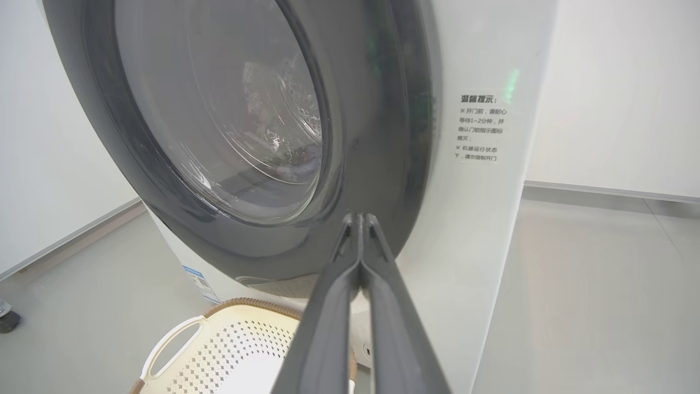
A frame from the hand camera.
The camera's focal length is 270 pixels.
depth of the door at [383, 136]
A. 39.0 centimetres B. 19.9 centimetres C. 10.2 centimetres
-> B
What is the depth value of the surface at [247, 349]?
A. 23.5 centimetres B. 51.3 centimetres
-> B
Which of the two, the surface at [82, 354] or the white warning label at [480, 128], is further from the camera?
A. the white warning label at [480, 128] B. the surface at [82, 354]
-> B
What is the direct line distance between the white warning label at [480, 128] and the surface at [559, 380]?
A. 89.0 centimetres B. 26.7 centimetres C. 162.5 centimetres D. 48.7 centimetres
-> D
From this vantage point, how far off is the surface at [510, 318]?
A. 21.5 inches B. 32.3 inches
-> A
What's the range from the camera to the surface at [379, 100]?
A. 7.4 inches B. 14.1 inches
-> A
